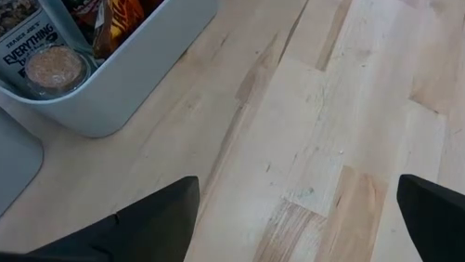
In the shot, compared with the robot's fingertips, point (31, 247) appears lower.
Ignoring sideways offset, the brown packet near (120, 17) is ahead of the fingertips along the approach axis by 3.9 inches.
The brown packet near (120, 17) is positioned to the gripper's left.
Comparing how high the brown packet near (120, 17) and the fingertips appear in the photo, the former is higher.
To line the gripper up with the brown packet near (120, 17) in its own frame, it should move 4.1 inches left and 2.4 inches up.
